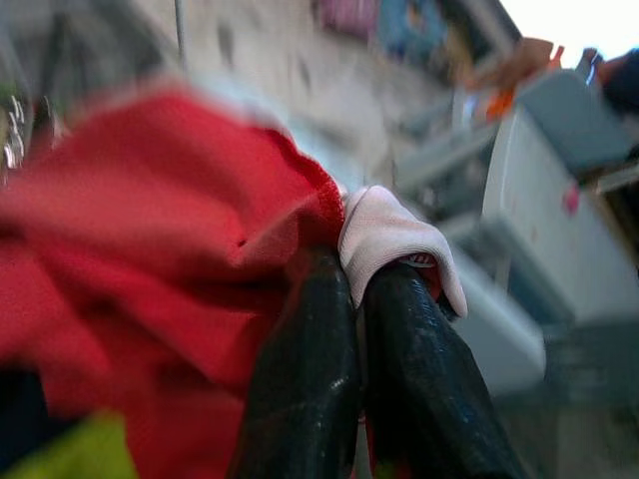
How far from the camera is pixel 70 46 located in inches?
34.33

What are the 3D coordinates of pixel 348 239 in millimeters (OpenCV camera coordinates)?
(5, 0, 83)

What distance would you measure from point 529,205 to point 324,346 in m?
0.944

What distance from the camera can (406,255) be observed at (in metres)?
0.076

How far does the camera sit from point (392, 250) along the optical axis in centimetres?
7.4

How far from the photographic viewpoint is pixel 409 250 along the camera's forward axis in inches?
2.96

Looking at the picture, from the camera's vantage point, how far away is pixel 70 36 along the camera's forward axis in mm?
877

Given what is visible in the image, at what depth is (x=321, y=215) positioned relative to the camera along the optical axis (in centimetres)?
9.4

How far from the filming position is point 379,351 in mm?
64

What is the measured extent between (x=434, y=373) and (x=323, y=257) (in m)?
0.032

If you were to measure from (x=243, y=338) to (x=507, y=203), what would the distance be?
2.844 ft

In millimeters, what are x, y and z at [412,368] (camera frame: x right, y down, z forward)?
(13, 18, 58)

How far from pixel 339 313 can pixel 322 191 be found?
3.8 cm

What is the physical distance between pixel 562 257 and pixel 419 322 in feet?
3.275

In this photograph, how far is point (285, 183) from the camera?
0.348 feet

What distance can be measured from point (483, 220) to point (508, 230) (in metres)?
0.055

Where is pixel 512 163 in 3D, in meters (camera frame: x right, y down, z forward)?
(0.425, -0.174, 0.896)

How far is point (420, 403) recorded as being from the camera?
0.055m
